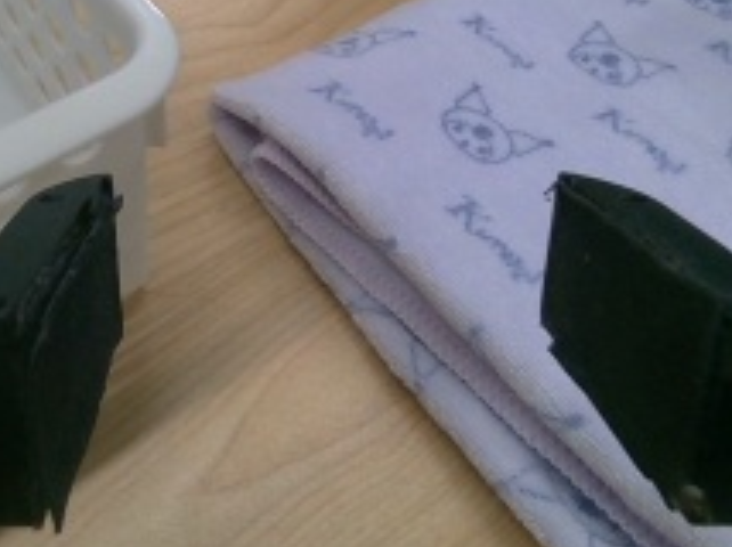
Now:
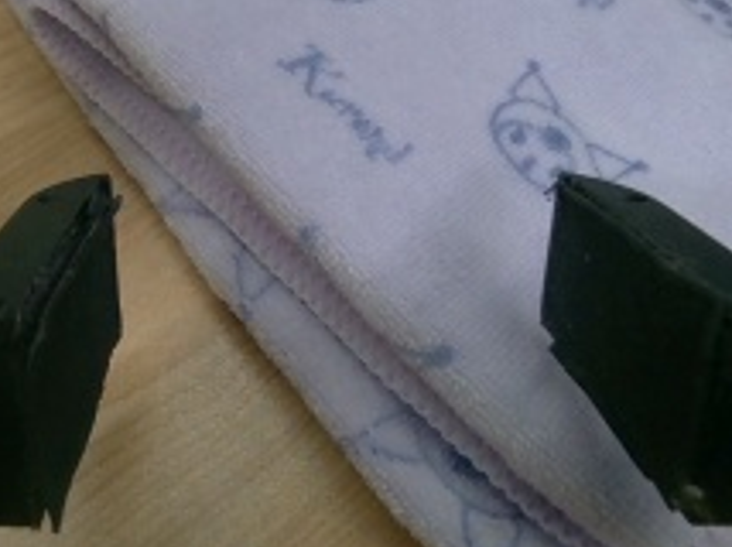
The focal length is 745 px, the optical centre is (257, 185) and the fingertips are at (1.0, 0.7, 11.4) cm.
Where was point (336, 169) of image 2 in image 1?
[493, 287]
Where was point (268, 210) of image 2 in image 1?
[445, 314]
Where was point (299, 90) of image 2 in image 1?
[462, 229]
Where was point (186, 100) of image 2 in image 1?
[384, 234]
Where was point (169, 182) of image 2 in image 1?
[358, 290]
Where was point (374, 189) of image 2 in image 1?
[520, 302]
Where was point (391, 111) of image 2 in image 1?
[527, 246]
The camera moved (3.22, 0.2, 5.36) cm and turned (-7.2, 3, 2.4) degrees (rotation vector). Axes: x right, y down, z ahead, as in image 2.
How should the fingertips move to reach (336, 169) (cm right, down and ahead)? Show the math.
In image 1: (493, 287)
Lens distortion: small
With the camera's turn undone = (493, 287) rotated by (7.2, -3, -2.4) degrees = (451, 183)
Shift in x = 451 - 336 = 115 px
Pixels from centre = 451 - 257 = 194 px
Depth = (focal length * move right - pixels from centre * move ahead) / shift = (745 * 3.22 - 194 * 5.36) / 115 = (2398.9 - 1039.84) / 115 = 1359.06 / 115 = 11.8 cm
Right of the camera = (x - centre x) * depth / focal length = (336 - 257) * 11.8 / 745 = 1.3 cm
Down from the camera = (y - centre y) * depth / focal length = (169 - 185) * 11.8 / 745 = -0.3 cm
Offset = (right, down, depth) - fingertips = (1.3, -0.3, 11.8) - (1.0, 0.7, 11.4) = (0.3, -1.0, 0.4) cm
Between the fingers? maybe
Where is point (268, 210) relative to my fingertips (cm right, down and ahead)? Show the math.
In image 1: (445, 314)
Lens distortion: small
With the camera's turn undone = (445, 314) rotated by (7.2, -3, -2.4) degrees = (405, 211)
Shift in x = 405 - 268 = 137 px
Pixels from centre = 405 - 257 = 148 px
Depth = (focal length * move right - pixels from centre * move ahead) / shift = (745 * 3.22 - 148 * 5.36) / 137 = (2398.9 - 793.28) / 137 = 1605.62 / 137 = 11.7 cm
Right of the camera = (x - centre x) * depth / focal length = (268 - 257) * 11.7 / 745 = 0.2 cm
Down from the camera = (y - centre y) * depth / focal length = (210 - 185) * 11.7 / 745 = 0.4 cm
Offset = (right, down, depth) - fingertips = (0.2, 0.4, 11.7) - (1.0, 0.7, 11.4) = (-0.8, -0.3, 0.3) cm
Between the fingers? maybe
